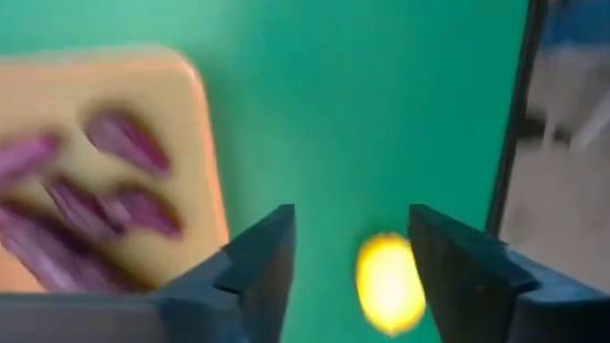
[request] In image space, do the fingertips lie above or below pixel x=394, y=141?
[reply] below
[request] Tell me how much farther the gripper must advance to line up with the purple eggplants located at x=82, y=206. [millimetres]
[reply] approx. 98 millimetres
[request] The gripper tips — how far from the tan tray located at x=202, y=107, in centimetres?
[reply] approx. 15.8 centimetres
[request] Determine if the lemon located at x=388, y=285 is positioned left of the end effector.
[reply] no
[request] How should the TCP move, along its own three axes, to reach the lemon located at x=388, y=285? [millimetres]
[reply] 38 millimetres right / 111 millimetres down / 110 millimetres forward
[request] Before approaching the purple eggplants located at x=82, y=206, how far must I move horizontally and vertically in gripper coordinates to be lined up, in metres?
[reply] 0.157 metres left / 0.043 metres down
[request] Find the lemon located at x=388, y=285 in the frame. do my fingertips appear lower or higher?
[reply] higher
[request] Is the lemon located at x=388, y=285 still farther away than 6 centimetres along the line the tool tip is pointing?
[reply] yes
